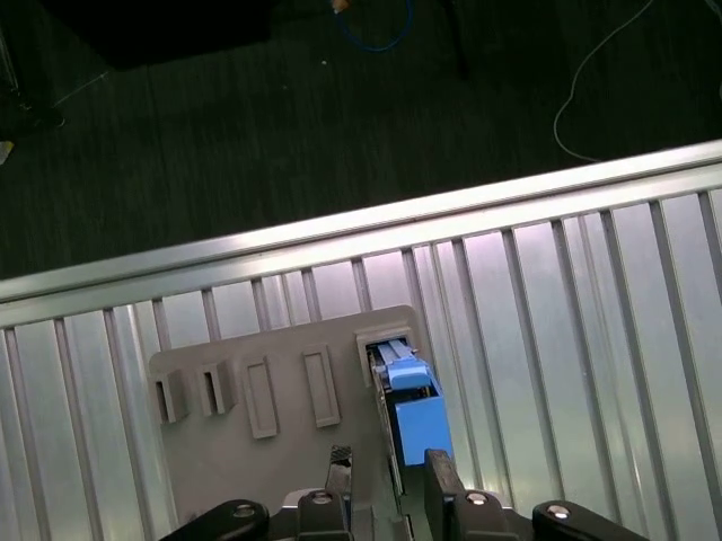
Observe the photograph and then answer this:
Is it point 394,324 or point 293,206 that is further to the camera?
point 293,206

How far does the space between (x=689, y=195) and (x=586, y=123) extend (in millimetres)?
944

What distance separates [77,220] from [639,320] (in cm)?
127.0

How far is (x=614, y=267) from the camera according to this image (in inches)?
13.69

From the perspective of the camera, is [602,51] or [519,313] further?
[602,51]

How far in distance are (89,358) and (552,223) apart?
377mm

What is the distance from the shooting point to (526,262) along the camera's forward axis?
34.8 cm

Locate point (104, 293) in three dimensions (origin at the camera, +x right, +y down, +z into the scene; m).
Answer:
(-0.201, 0.014, 0.346)

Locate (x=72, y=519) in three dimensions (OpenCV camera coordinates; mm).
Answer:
(-223, 188, 340)

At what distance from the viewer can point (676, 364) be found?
34.5 centimetres

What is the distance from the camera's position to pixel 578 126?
3.817 ft

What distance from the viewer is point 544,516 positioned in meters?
0.10

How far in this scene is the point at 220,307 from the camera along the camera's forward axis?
1.133 feet

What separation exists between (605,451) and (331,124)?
100.8cm

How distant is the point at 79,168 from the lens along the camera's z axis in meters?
1.16

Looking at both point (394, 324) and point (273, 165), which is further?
point (273, 165)

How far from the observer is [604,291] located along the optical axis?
1.138ft

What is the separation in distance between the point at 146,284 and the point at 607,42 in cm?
133.1

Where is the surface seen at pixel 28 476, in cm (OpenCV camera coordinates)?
(-25.7, 15.5, 34.1)

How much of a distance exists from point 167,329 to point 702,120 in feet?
4.62

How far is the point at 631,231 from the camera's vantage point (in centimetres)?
34.8
